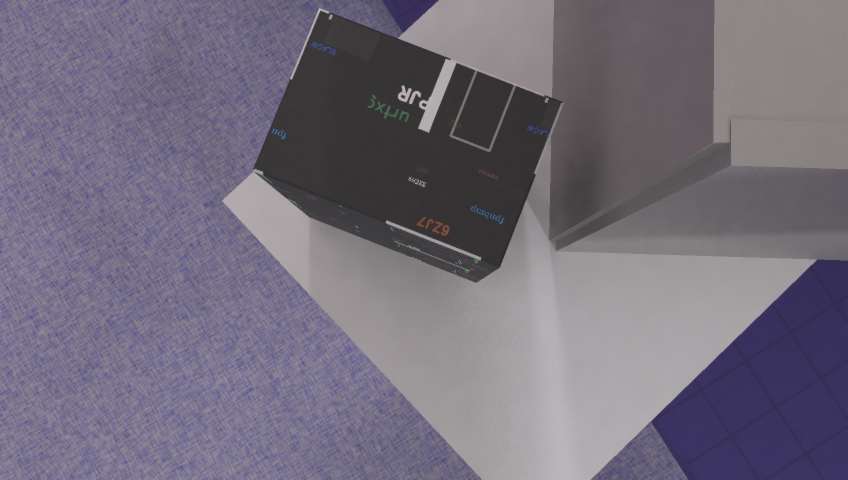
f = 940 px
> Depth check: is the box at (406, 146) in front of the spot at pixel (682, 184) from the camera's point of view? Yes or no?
No
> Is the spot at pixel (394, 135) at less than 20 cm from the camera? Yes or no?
No
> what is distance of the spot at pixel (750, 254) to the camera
It's about 44.0 cm away.
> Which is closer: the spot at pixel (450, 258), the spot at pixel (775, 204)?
Closer: the spot at pixel (775, 204)
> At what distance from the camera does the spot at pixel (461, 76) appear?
It's about 31.3 cm away.
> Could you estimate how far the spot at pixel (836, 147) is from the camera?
Looks like 19.5 cm.
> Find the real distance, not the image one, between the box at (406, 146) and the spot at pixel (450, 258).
I'd say 6.2 cm.
